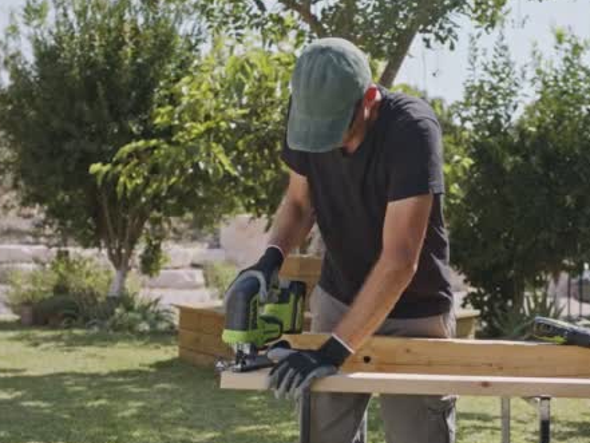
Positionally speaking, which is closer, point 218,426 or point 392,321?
point 392,321

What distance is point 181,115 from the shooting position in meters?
10.6

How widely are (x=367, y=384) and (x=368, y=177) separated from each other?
0.70 meters

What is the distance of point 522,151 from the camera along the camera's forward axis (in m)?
12.4

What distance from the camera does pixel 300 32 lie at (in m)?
9.77

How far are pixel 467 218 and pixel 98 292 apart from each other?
4868 millimetres

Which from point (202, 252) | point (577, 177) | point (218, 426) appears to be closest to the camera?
point (218, 426)

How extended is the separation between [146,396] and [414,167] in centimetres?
522

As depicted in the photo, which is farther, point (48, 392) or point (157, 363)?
point (157, 363)

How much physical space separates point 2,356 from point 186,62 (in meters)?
5.45

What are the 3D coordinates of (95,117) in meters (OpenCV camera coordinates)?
(-2.53, -1.33, 14.04)

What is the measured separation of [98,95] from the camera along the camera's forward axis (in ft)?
46.3

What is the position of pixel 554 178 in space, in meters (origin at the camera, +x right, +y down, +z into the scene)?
(2.87, -0.47, 12.20)

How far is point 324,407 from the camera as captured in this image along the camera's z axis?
3.57 metres

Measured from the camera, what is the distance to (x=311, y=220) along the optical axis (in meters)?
3.82

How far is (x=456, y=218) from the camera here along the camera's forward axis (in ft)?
41.4

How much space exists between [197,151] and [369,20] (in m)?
2.05

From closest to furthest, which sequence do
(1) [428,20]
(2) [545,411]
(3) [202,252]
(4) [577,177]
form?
1. (2) [545,411]
2. (1) [428,20]
3. (4) [577,177]
4. (3) [202,252]

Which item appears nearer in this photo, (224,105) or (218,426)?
(218,426)

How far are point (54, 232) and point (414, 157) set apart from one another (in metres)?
13.0

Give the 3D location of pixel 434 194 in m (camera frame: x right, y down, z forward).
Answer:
(0.41, -0.08, 3.27)

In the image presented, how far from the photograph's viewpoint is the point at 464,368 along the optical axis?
3.57 meters

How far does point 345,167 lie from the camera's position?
135 inches
